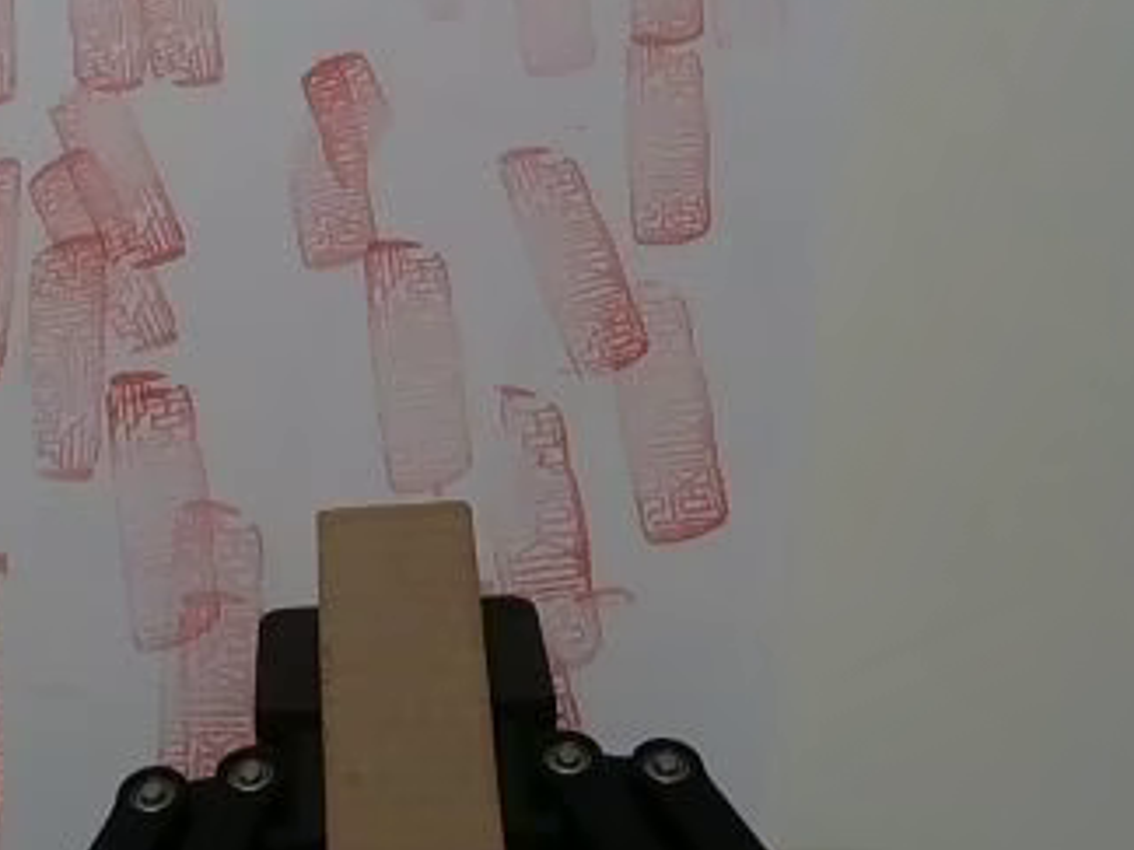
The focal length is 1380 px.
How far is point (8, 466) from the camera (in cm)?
18.5
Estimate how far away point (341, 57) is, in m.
0.206
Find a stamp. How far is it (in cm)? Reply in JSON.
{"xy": [404, 620], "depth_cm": 15.2}
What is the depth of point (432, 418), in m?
0.182
